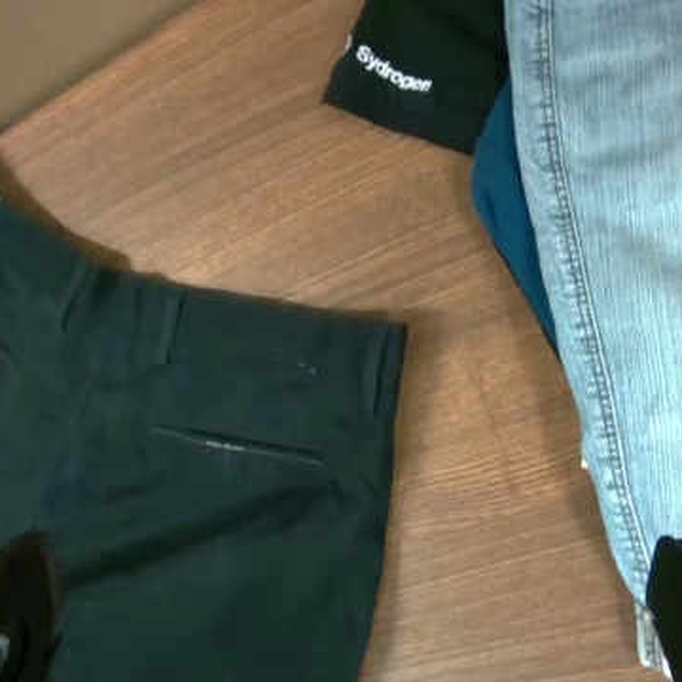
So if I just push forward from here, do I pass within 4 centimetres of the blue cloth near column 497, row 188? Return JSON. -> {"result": false}
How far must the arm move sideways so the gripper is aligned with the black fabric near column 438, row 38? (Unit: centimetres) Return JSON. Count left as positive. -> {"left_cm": -4.0}
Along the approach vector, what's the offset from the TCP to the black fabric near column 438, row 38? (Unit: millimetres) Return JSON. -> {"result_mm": 327}
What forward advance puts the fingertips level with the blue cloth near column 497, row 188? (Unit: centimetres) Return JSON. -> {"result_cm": 26.4}
